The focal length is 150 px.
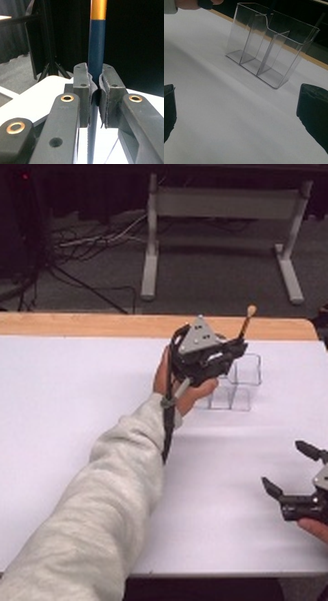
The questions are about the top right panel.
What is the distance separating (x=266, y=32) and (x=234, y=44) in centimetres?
7.0

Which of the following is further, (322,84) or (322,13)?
(322,13)

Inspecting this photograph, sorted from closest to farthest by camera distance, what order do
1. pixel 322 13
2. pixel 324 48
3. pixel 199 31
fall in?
pixel 199 31, pixel 322 13, pixel 324 48

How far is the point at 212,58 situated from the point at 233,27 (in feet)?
0.23

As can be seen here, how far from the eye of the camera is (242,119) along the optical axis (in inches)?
7.54

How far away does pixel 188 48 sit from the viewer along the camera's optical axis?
0.941 feet

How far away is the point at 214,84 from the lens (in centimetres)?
22.6

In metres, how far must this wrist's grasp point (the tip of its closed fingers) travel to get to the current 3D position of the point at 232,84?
0.13

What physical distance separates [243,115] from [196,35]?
0.24 m

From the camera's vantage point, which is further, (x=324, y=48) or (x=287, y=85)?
(x=324, y=48)

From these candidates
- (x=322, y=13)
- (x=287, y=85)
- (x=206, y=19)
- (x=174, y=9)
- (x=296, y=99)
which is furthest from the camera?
(x=322, y=13)

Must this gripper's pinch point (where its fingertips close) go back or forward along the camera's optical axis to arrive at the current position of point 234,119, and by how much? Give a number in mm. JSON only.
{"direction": "forward", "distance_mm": 75}

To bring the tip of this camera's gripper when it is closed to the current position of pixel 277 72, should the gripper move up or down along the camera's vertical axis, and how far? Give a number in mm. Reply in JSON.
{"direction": "up", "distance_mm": 22}

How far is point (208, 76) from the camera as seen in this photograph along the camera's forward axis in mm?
237

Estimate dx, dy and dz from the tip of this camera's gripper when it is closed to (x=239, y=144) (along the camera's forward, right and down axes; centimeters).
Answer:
(5.2, 0.1, 6.2)

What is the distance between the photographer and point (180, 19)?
1.283ft

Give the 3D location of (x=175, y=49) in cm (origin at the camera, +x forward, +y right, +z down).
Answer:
(27.0, -13.5, -6.3)

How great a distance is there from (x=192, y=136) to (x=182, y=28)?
296 millimetres

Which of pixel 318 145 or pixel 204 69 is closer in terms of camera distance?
pixel 318 145

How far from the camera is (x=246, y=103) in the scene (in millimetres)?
218

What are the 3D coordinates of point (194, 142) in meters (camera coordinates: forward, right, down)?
(0.148, -0.053, 0.063)

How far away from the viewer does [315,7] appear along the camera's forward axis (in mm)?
1108

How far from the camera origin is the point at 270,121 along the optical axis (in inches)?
8.07

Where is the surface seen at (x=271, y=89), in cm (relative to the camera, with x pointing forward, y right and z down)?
(26.4, 4.3, 1.2)

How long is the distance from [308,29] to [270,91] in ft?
0.38

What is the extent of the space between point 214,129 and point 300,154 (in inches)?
4.03

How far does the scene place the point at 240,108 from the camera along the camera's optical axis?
0.21 meters
